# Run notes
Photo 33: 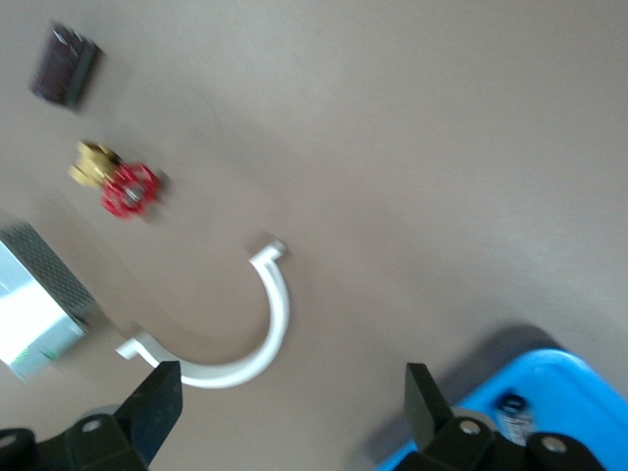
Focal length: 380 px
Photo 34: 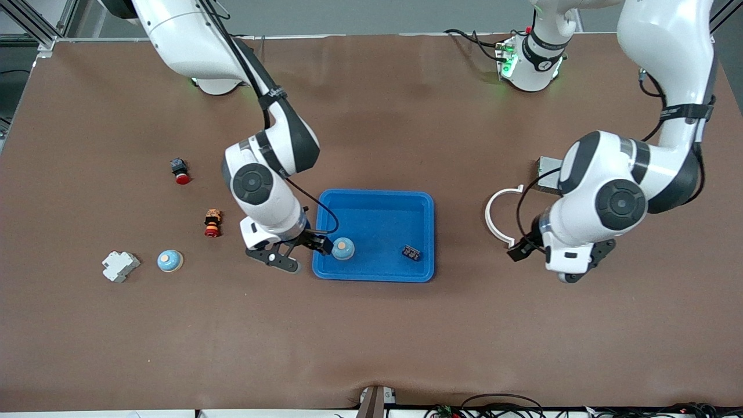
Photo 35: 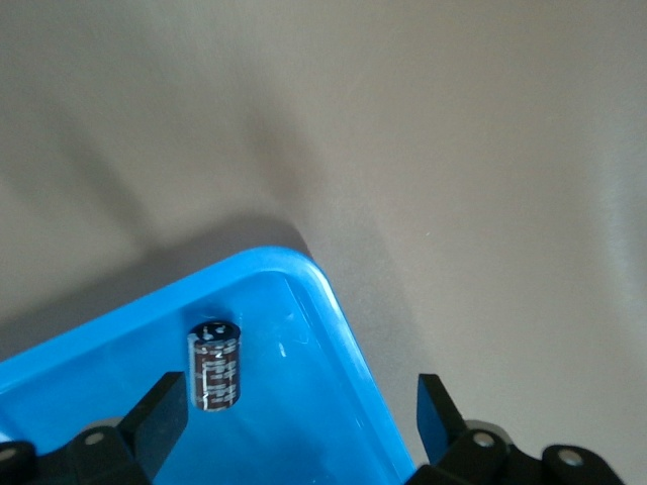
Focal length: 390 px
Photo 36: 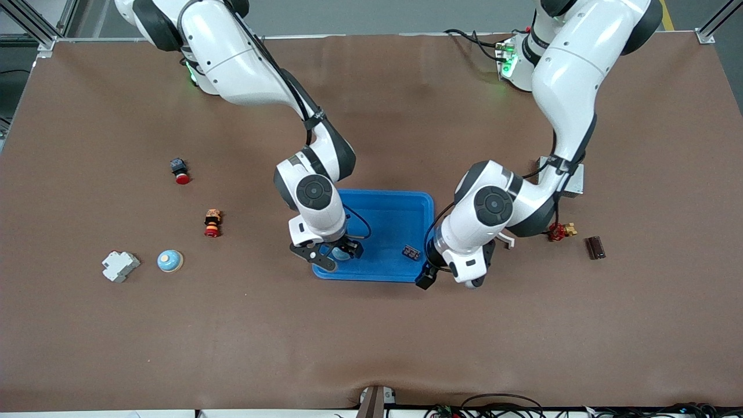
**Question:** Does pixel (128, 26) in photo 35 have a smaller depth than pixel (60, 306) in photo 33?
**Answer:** Yes.

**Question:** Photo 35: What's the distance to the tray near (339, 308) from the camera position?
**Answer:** 226 mm.

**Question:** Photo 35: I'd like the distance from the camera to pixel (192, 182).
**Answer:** 220 mm.

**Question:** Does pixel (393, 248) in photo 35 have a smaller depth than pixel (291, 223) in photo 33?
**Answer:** Yes.

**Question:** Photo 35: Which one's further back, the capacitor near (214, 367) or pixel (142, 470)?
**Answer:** The capacitor near (214, 367).

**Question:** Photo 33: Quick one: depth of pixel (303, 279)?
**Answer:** 361 mm.

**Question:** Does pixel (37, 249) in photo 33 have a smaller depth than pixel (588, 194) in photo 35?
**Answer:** No.

